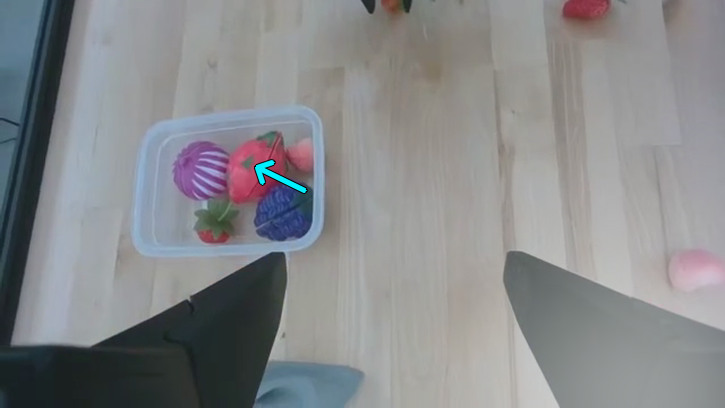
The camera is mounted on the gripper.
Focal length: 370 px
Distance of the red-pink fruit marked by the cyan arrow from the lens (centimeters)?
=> 31.0 cm
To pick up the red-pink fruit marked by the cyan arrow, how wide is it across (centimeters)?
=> 5.2 cm
